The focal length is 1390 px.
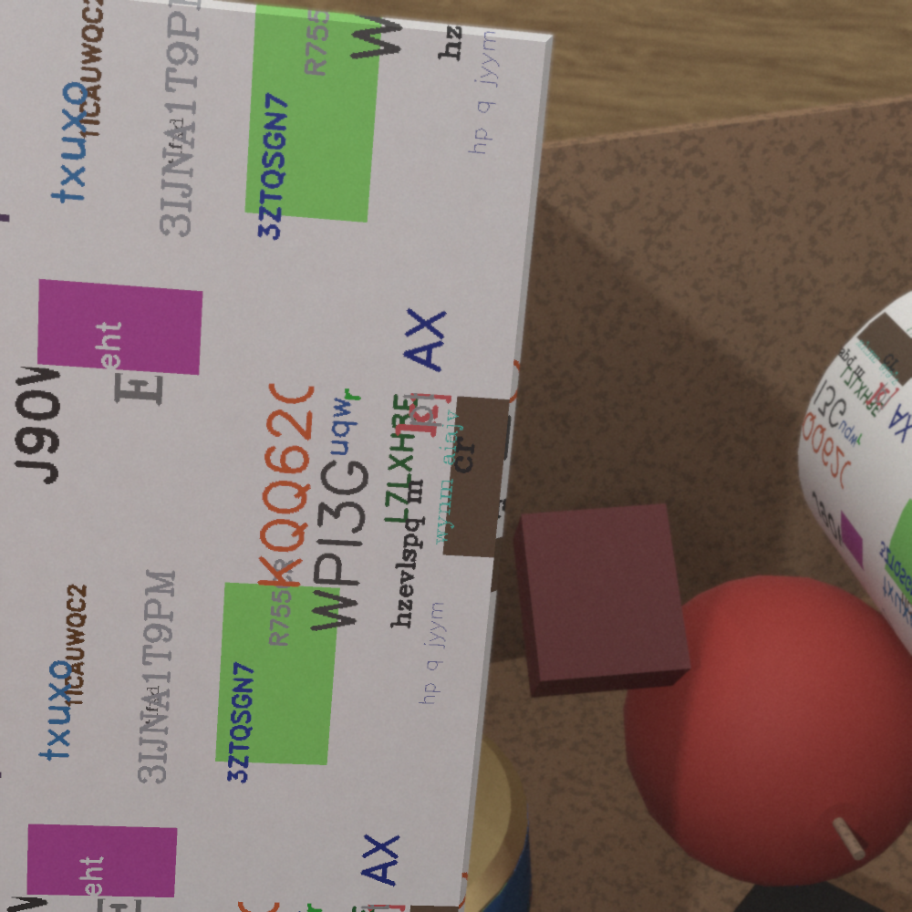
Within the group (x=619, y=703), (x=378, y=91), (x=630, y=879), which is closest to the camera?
(x=378, y=91)

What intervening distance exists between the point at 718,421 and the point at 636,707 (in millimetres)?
123

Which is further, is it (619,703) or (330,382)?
(619,703)

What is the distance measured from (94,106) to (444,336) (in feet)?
0.130

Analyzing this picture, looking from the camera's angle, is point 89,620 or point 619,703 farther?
point 619,703

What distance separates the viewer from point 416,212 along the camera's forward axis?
0.136 metres

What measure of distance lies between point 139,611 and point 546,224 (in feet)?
0.803

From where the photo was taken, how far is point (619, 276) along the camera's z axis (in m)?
0.380

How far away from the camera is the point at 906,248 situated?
0.392 meters

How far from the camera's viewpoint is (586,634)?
0.287m

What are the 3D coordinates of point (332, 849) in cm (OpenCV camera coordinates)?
(-1.3, 4.3, 15.1)

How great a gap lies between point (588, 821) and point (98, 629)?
26.5 cm

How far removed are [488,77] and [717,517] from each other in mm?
310

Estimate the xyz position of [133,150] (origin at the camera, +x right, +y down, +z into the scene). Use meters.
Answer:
(-0.030, -0.029, 0.131)

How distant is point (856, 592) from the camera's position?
455 mm

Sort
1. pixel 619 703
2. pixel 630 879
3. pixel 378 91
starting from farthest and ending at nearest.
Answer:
pixel 619 703, pixel 630 879, pixel 378 91

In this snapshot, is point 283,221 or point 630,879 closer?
point 283,221

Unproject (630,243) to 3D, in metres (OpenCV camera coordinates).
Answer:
(0.047, -0.057, 0.375)

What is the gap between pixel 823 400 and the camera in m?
0.316

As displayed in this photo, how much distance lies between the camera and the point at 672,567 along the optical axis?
0.293 meters

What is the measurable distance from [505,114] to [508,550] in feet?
0.961

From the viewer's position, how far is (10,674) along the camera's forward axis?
143 millimetres

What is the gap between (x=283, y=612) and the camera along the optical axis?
5.67 inches
